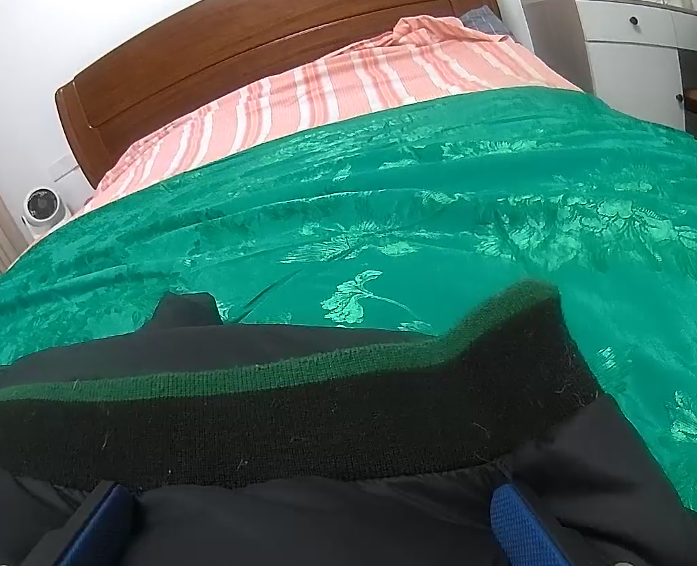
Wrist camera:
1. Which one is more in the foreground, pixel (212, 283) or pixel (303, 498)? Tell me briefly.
pixel (303, 498)
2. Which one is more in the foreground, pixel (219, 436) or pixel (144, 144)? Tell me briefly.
pixel (219, 436)
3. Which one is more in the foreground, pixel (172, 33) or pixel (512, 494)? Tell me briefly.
pixel (512, 494)
